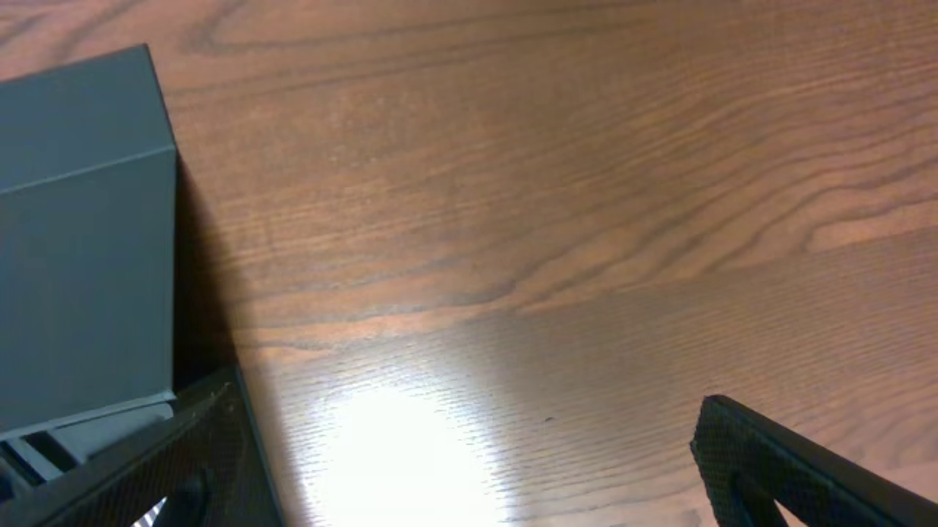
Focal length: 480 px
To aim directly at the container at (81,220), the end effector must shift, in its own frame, down.
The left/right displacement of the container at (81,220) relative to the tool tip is 0.272 m to the left.
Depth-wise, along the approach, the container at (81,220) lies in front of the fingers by 0.240 m.
